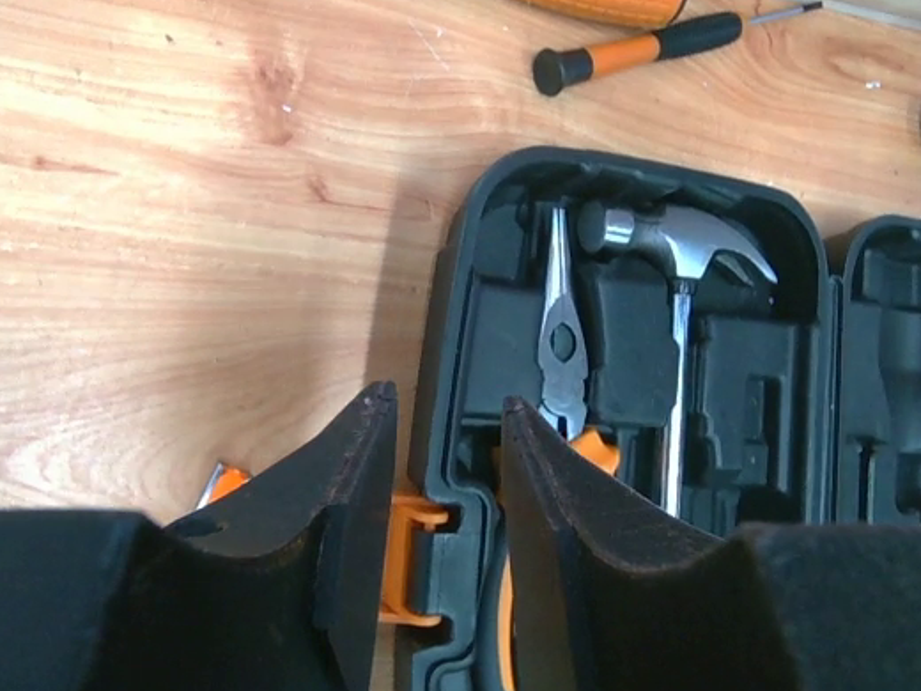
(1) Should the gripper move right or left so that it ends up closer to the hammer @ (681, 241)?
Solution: right
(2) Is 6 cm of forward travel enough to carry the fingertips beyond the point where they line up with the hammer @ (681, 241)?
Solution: nope
